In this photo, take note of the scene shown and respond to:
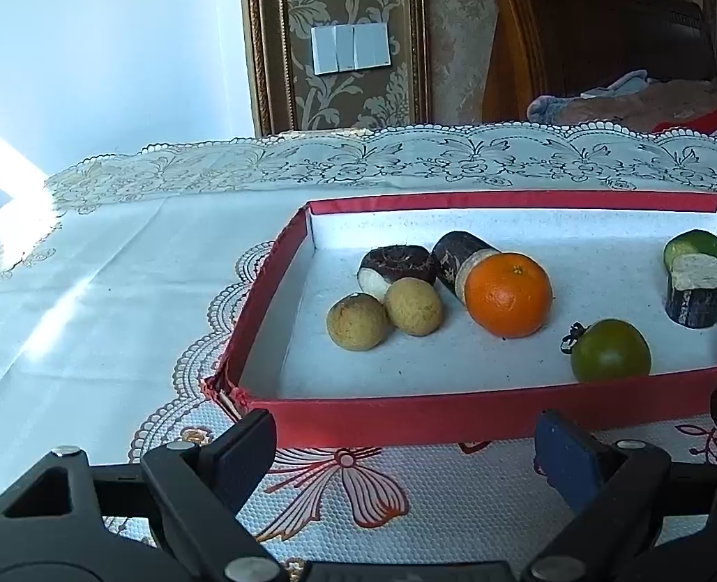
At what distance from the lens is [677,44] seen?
5.567ft

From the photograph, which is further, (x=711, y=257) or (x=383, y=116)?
(x=383, y=116)

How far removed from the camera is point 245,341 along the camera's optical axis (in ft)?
0.735

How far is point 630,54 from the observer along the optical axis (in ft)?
4.677

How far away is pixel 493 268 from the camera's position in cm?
24.6

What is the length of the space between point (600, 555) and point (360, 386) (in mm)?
176

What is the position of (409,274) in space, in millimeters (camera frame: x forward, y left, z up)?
(276, -27, 9)

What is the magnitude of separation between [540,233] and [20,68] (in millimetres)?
795

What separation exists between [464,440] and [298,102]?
0.815m

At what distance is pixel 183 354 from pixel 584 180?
0.382 meters

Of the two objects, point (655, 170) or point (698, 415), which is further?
point (655, 170)

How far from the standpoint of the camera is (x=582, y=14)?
1232 mm

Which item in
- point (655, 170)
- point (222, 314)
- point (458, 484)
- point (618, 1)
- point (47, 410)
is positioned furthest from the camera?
point (618, 1)

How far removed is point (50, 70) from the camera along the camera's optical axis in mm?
678

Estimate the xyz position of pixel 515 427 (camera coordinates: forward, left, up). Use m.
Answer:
(0.189, -0.060, -0.053)

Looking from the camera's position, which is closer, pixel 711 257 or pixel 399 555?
pixel 399 555

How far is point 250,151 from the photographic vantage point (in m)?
0.608

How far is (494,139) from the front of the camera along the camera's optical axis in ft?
1.855

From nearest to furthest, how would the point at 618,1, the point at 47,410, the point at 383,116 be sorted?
the point at 47,410 < the point at 383,116 < the point at 618,1

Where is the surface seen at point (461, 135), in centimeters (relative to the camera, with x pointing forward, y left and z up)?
(58.3, -11.8, 18.1)

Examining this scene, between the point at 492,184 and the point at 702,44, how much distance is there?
2.358 m

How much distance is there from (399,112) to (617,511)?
3.453 ft

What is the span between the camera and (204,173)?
55.4 cm
